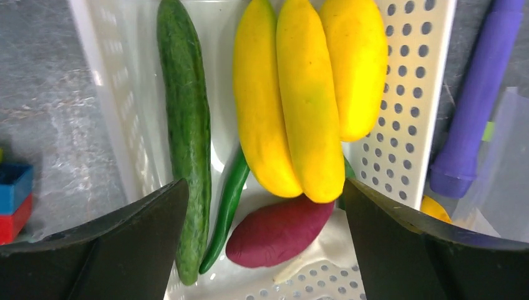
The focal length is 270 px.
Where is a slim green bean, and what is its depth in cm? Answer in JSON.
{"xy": [228, 206], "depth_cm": 23.0}
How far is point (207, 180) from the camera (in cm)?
20.1
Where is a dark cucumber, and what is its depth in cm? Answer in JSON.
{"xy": [186, 125], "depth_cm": 17.6}
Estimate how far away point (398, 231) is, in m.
0.086
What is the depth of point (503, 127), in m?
0.394
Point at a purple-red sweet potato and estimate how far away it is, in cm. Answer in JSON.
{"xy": [277, 231], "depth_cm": 22.3}
